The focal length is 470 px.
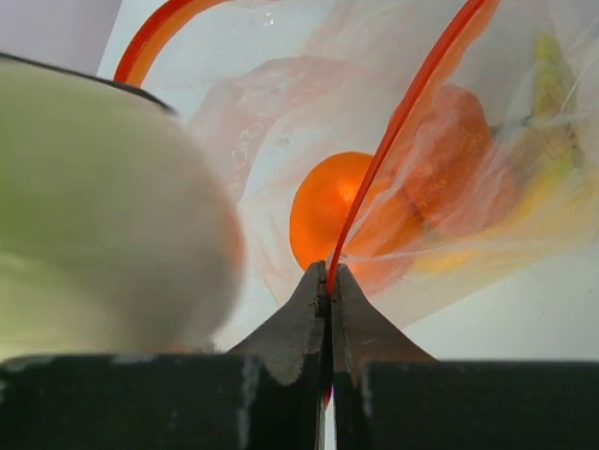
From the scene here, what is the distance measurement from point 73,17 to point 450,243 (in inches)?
23.02

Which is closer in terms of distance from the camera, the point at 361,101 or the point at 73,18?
the point at 361,101

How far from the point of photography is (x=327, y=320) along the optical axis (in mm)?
97

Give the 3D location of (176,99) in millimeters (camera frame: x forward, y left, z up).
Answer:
(554, 145, 149)

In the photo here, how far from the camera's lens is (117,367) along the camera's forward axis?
3.3cm

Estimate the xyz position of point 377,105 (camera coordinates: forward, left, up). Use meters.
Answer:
(0.378, -0.065, 0.099)

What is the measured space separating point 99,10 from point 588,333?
68.0 cm

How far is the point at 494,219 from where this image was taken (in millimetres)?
302

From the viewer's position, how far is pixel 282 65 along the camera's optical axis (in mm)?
441

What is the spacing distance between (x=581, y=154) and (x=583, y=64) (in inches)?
2.35

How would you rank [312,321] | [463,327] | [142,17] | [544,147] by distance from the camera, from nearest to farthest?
1. [312,321]
2. [544,147]
3. [463,327]
4. [142,17]

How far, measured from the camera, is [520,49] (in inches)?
11.93

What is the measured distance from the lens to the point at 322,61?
40.9 centimetres

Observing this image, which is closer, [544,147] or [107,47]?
[544,147]

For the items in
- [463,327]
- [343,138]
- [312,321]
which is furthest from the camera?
[343,138]

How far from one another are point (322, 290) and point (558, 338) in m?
0.260

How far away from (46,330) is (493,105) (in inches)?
11.85

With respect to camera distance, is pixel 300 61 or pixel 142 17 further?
pixel 142 17

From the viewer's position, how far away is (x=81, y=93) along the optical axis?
107 millimetres

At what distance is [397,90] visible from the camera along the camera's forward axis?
0.367 m

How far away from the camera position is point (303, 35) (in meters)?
0.426

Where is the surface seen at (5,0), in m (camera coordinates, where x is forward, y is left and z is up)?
(0.565, 0.351, 0.269)

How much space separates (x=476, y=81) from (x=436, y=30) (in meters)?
0.066
